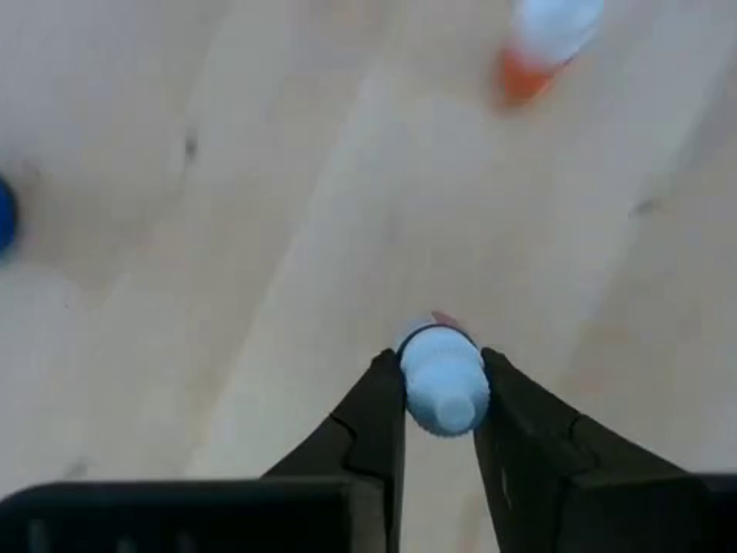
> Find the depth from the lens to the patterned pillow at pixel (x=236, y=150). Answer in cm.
I don't see a patterned pillow.
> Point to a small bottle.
(x=439, y=377)
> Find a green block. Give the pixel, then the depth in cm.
I can't find the green block in this picture.
